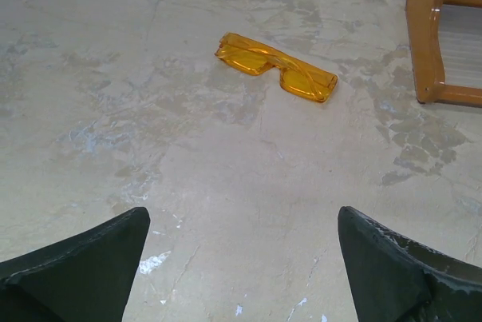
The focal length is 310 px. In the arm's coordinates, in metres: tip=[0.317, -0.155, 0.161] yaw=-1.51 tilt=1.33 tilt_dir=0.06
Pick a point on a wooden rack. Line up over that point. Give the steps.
Wooden rack: at (427, 39)
Spot straight below the gripper: (246, 268)
Error right in the picture ≈ 0.203 m
Error up in the picture ≈ 0.241 m
Picture right, in the arm's axes = (cos(yaw), sin(yaw)) = (cos(-1.51), sin(-1.51)) = (0.061, -0.998)
Picture up, in the arm's axes = (-sin(yaw), cos(yaw)) = (0.998, 0.061)
Move = error right * picture right + error up * picture up = 0.203 * (0.061, -0.998) + 0.241 * (0.998, 0.061) = (0.253, -0.188) m
New position = tip + move = (0.317, -0.155) + (0.253, -0.188) = (0.570, -0.343) m
Distance to move = sqrt(0.253^2 + (-0.188)^2) = 0.315 m
Already lined up (within 0.02 m)? 0.315 >= 0.02, so no
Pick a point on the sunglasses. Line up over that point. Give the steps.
Sunglasses: at (275, 67)
Spot straight below the gripper: (246, 268)
Error right in the picture ≈ 0.031 m
Error up in the picture ≈ 0.231 m
Picture right, in the arm's axes = (cos(yaw), sin(yaw)) = (cos(-1.51), sin(-1.51)) = (0.061, -0.998)
Picture up, in the arm's axes = (-sin(yaw), cos(yaw)) = (0.998, 0.061)
Move = error right * picture right + error up * picture up = 0.031 * (0.061, -0.998) + 0.231 * (0.998, 0.061) = (0.232, -0.017) m
New position = tip + move = (0.317, -0.155) + (0.232, -0.017) = (0.549, -0.172) m
Distance to move = sqrt(0.232^2 + (-0.017)^2) = 0.233 m
Already lined up (within 0.02 m)? 0.233 >= 0.02, so no
